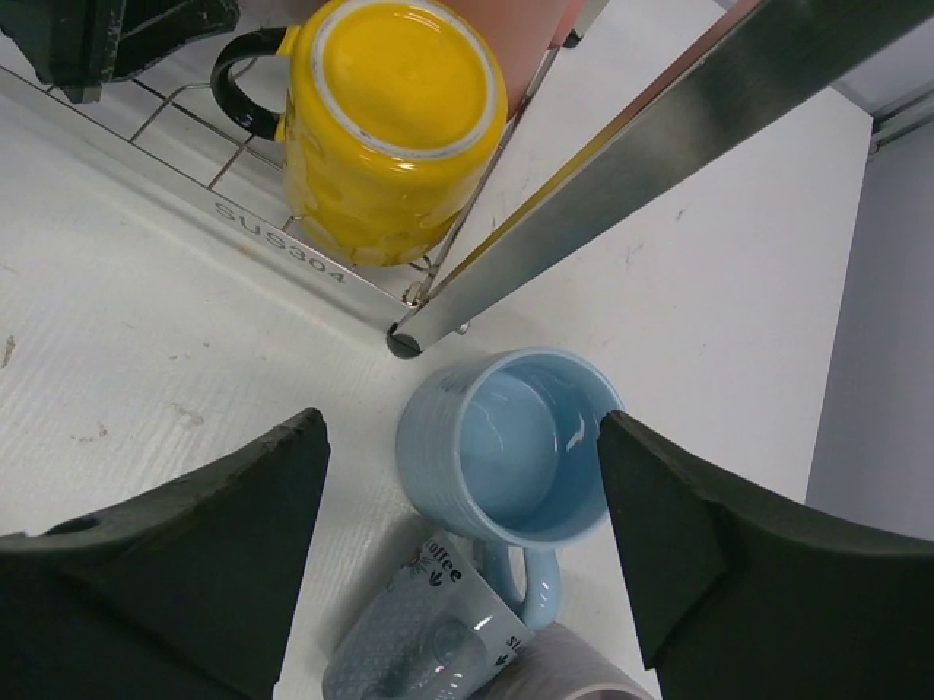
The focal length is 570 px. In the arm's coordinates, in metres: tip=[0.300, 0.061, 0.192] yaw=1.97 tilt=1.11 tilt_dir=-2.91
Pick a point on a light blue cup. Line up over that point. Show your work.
Light blue cup: at (498, 460)
Going straight down, the gripper lands at: (362, 446)
Error right in the image ≈ 0.077 m
Error up in the image ≈ -0.006 m
Image right, in the arm's axes = (cos(yaw), sin(yaw)) = (cos(1.97), sin(1.97)) = (-0.389, 0.921)
Image up, in the arm's axes = (-sin(yaw), cos(yaw)) = (-0.921, -0.389)
Move = error right × image right + error up × image up = 0.077 × (-0.389, 0.921) + (-0.006) × (-0.921, -0.389) = (-0.024, 0.073) m
Target = tip + move = (0.300, 0.061) + (-0.024, 0.073) = (0.276, 0.134) m
Length of the move = √((-0.024)² + 0.073²) = 0.077 m
Lined up before moving (within 0.02 m)? 0.077 ≥ 0.02, so no
